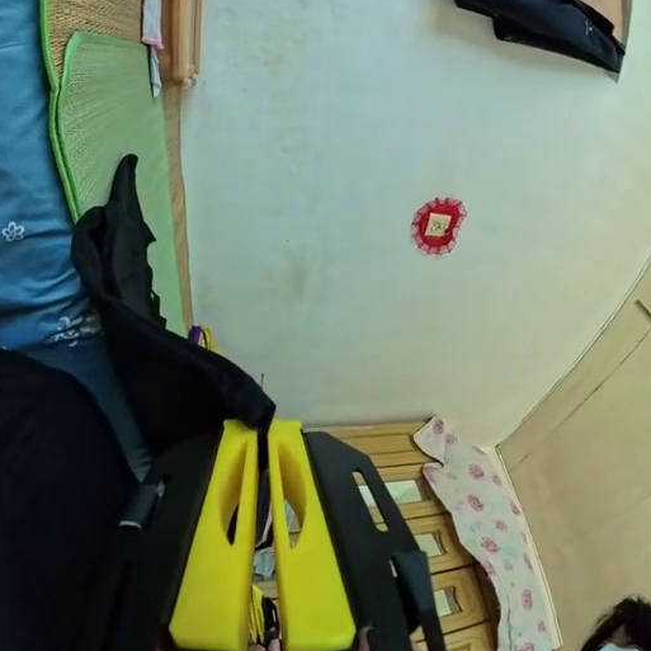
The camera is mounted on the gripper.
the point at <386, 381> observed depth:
2.3 m
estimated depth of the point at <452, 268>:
1.8 m
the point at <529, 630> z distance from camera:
1.4 m
